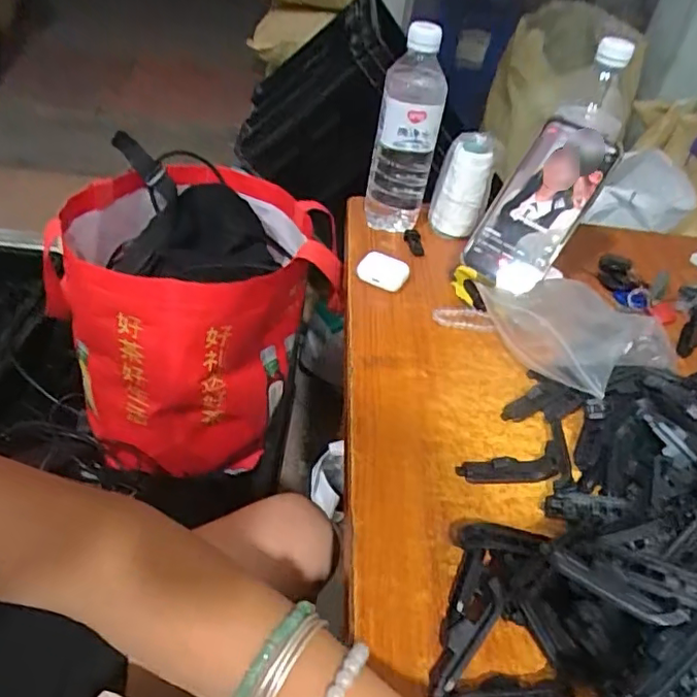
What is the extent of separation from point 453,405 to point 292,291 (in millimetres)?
292

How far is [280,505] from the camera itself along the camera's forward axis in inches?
19.01

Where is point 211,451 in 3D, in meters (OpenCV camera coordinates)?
(-0.175, 0.131, 0.764)

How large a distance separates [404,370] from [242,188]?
16.59 inches

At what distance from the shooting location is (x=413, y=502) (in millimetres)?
421

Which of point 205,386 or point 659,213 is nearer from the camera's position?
point 205,386

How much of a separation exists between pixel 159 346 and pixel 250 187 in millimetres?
282

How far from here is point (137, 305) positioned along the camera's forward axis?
23.57 inches

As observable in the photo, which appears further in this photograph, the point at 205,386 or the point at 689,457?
the point at 205,386

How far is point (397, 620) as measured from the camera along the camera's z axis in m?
0.358

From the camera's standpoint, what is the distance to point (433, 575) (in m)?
0.382

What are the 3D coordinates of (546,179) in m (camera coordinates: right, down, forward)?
(0.194, -0.165, 0.587)

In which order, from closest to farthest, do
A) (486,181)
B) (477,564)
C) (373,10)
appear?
1. (477,564)
2. (486,181)
3. (373,10)

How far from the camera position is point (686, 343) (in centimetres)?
62.1

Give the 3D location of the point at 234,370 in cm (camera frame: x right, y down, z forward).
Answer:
(-13.3, 2.6, 69.8)

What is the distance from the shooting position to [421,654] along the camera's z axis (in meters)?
0.343

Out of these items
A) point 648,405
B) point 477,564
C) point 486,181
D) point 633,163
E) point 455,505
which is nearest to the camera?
point 477,564

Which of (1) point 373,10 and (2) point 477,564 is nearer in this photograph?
(2) point 477,564

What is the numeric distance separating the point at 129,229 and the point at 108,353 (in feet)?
0.804

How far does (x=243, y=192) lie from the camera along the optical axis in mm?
808

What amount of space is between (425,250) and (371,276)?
0.342 feet

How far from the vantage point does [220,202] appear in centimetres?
79.1

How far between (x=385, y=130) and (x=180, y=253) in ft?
0.874
